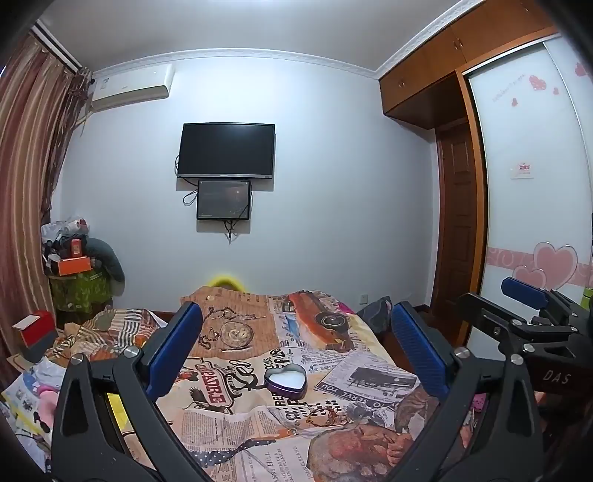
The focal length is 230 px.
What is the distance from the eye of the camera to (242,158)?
1558mm

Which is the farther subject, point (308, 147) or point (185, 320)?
point (308, 147)

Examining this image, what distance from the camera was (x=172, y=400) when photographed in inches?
13.35

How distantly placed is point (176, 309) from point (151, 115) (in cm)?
162.5

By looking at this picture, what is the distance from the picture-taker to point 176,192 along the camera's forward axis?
5.025ft

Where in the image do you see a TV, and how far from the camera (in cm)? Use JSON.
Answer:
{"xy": [227, 149], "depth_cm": 152.5}

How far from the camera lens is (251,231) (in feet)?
5.553

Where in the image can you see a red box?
(35, 330)

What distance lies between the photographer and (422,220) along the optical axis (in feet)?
6.790

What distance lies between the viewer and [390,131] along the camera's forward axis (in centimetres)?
191.1

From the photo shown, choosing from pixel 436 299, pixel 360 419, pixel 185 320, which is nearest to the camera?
pixel 185 320

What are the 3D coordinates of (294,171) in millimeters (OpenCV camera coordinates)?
(-20, -530, 1731)

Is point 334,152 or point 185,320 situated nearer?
point 185,320

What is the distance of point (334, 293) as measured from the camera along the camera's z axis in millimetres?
1903

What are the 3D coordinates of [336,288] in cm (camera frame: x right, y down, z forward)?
(34.0, 42.2, 190.3)

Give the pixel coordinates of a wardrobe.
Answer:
(534, 166)

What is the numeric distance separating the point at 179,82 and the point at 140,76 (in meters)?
0.385

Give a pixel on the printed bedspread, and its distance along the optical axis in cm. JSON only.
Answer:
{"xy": [237, 419], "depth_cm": 33.8}

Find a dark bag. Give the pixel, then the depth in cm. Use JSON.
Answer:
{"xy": [375, 309], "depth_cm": 175.7}

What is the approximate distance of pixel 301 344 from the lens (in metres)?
0.740

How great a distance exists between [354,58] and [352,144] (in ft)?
3.004

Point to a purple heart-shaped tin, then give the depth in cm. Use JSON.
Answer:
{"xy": [285, 381], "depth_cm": 45.1}

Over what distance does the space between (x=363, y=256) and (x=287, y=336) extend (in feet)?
4.321
